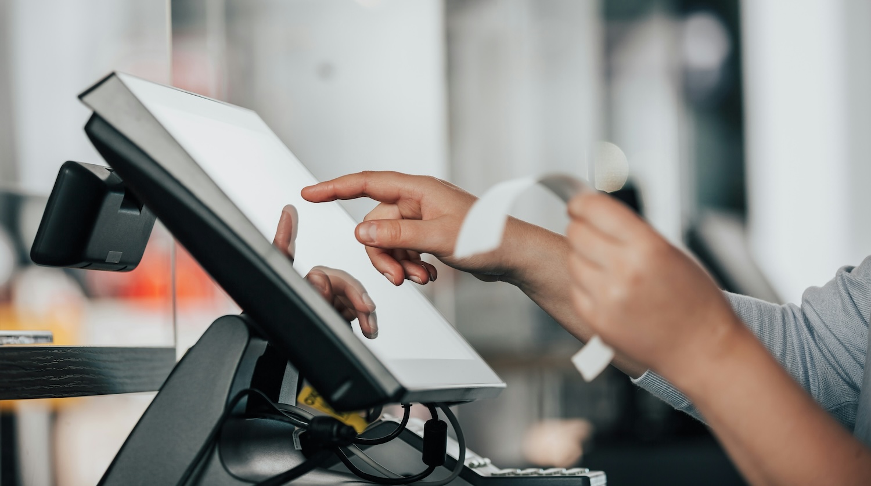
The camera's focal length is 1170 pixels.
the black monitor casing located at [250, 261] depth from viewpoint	0.699 meters
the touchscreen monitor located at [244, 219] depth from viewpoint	0.703 meters
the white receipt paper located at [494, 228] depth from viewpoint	0.660 meters
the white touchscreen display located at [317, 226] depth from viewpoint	0.871 meters
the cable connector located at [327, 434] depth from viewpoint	0.736 meters
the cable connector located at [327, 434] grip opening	0.020 meters
